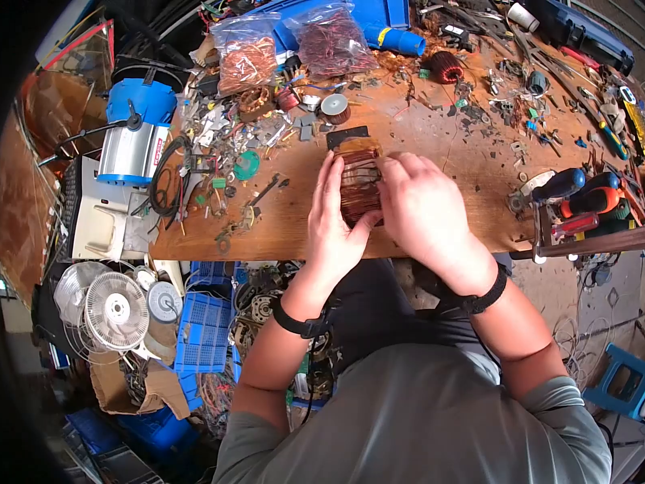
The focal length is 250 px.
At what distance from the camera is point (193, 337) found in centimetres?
99.9

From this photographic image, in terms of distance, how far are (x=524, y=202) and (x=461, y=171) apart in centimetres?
13.3

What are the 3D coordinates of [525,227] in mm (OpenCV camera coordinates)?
(354, -26, 330)

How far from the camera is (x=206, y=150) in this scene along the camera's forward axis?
1.879ft

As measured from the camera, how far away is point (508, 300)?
0.702ft

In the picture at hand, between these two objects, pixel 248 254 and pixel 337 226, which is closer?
pixel 337 226

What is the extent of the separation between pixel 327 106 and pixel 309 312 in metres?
0.366

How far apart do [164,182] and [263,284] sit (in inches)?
18.59

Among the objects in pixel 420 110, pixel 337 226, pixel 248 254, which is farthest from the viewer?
pixel 248 254

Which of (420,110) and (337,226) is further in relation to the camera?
(420,110)

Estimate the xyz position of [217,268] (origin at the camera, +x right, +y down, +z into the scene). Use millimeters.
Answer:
(-547, 135, 1193)

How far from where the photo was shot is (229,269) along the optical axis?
4.066 feet

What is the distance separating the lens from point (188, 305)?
0.988 metres

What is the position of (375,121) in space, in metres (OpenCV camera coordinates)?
(0.097, -0.236, 0.437)

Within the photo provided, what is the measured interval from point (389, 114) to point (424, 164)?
0.858ft

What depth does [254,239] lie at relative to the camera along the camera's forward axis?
1.633 ft

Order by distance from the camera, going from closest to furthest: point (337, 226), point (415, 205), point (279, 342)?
point (415, 205), point (337, 226), point (279, 342)

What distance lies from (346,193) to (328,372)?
0.631 meters

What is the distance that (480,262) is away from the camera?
20.7cm

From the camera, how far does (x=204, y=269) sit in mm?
1086

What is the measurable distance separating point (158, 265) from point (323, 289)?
0.947 m

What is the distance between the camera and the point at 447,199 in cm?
20.9

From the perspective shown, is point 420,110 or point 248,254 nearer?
point 420,110
